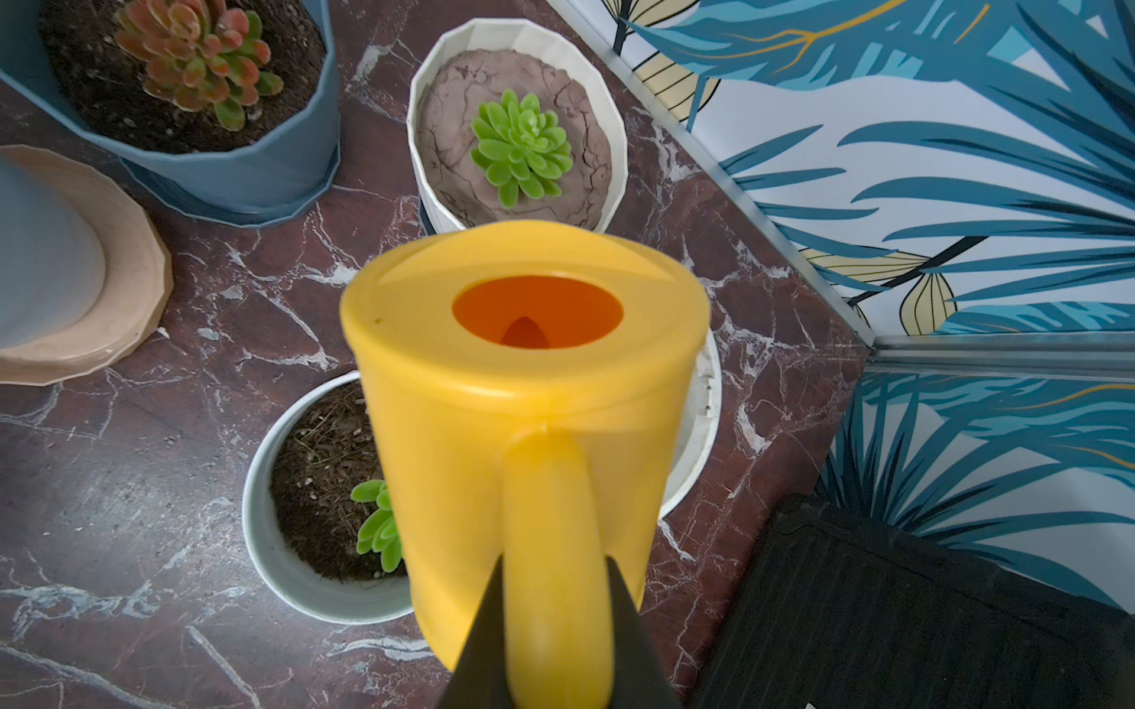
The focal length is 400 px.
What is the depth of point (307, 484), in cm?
23.1
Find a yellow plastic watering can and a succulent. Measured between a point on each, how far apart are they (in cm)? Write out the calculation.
Yellow plastic watering can: pixel (565, 377), depth ≈ 7.1 cm
Succulent: pixel (522, 153), depth ≈ 24.2 cm
Offset in the image plane ≈ 11.7 cm
Depth offset = 24.2 - 7.1 = 17.1 cm
Distance = √(offset in the image plane² + depth offset²) = √(11.7² + 17.1²) = 20.7 cm
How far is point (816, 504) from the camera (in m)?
0.432
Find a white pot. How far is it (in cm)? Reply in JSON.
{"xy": [518, 35], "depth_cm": 24.6}
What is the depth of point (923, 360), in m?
0.528
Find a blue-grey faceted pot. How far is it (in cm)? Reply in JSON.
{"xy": [254, 185], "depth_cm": 23.0}
